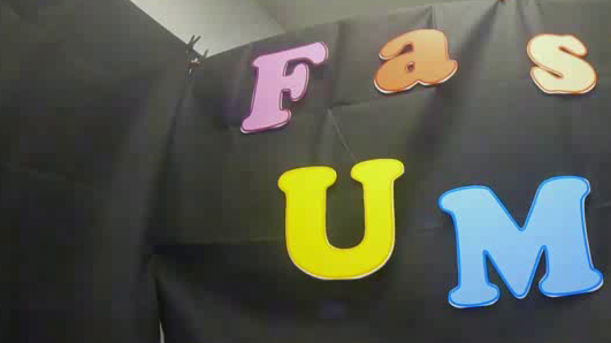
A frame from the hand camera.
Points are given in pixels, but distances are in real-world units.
Measure the straight-line distance from pixel (467, 113) to pixel (261, 299). around 75.7cm
Checking: how far is pixel (386, 288) from pixel (366, 143)? around 42.2cm
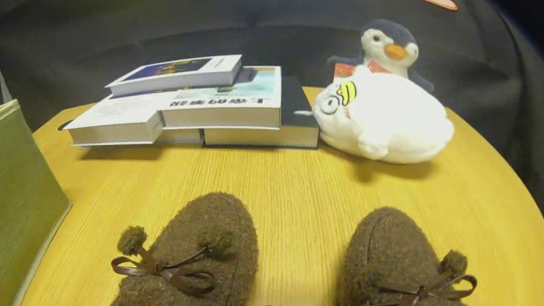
Measure the straight-line distance from pixel (109, 139) to the table at (298, 185). around 26.7cm
Checking: how far is pixel (343, 215) from pixel (381, 196)? around 6.2cm
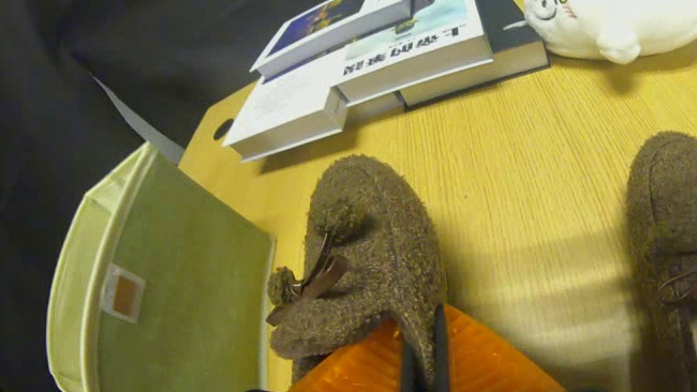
Measure the straight-line distance from the green fabric storage box at (169, 300) to the white plush toy at (619, 0). around 44.8cm
Checking: how far is pixel (376, 144) from the wooden table at (545, 204)? around 19.1cm
